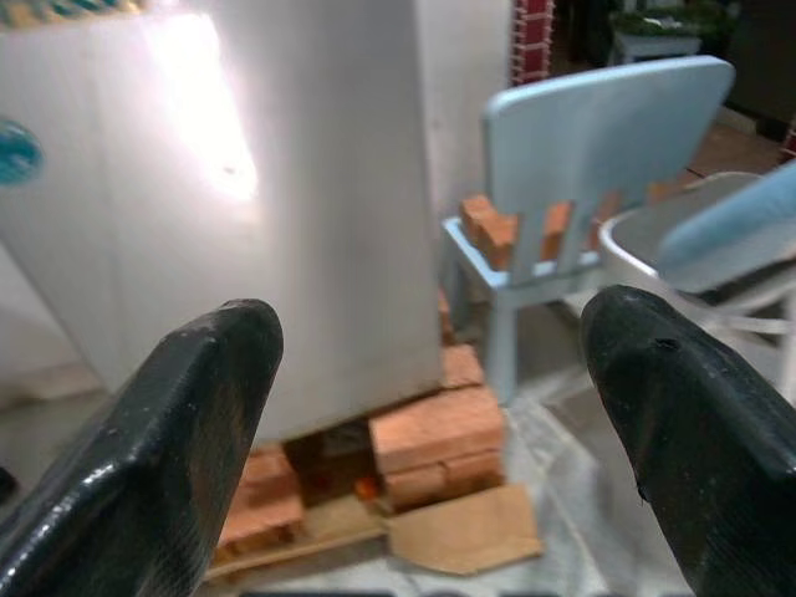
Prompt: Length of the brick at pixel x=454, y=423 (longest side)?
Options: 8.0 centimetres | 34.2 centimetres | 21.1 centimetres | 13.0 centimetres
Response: 21.1 centimetres

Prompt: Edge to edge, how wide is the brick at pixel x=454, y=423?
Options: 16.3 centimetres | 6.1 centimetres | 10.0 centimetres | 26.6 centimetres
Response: 10.0 centimetres

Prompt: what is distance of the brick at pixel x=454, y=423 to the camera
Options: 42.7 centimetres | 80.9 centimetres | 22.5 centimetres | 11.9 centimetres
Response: 80.9 centimetres

